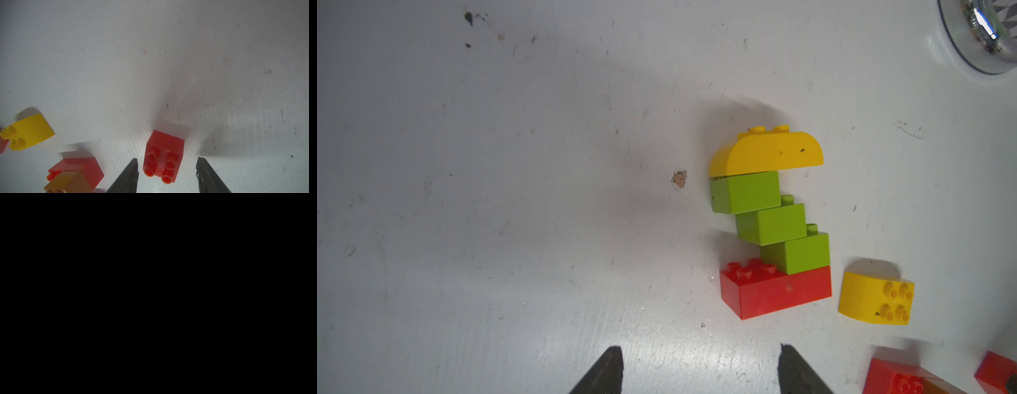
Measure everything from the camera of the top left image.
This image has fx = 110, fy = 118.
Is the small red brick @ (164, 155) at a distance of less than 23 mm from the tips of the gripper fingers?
yes
